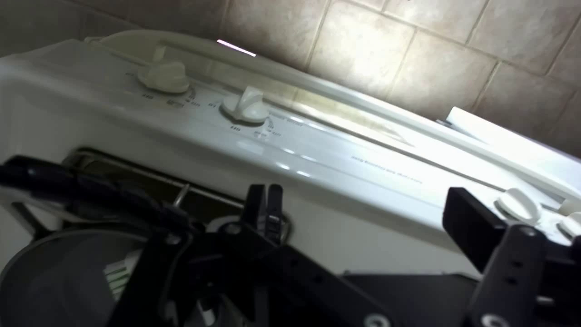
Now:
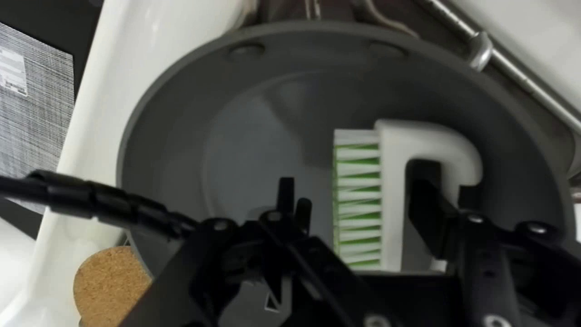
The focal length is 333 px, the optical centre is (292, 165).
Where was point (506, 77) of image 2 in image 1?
[215, 201]
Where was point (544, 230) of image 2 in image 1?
on the gripper
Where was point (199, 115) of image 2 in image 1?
[46, 278]
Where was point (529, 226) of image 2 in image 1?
on the gripper
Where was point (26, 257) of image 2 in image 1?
out of view
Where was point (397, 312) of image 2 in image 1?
on the gripper
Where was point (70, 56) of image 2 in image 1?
out of view
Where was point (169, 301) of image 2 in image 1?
on the gripper
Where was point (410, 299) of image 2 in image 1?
on the gripper
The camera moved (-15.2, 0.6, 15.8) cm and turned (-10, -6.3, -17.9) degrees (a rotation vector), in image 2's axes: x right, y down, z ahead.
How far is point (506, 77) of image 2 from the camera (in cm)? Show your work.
Same point in image 1: (215, 201)
Lens distortion: small
Without the rotation = (215, 201) rotated by (10, 6.3, 17.9) degrees = (254, 124)
Shift in x = 254 - 506 = -252 px
Pixels from centre = 254 - 292 = -38 px
Depth = (focal length · move right - pixels from centre · move ahead) / shift = (333 · (-15.2) - (-38) · 15.8) / (-252) = (-5061.6 - (-600.4)) / (-252) = -4461.2 / (-252) = 17.7 cm
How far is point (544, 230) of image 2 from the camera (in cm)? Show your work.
Same point in image 1: it moves with the camera, so can't triangulate
Depth ≈ 11.3 cm
